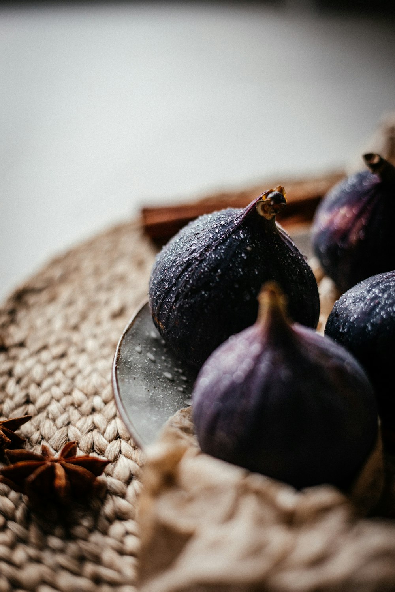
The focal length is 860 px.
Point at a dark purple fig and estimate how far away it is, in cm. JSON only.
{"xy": [284, 403], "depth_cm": 20.0}
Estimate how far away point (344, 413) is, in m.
0.20
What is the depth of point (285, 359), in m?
0.20
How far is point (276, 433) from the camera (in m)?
0.20
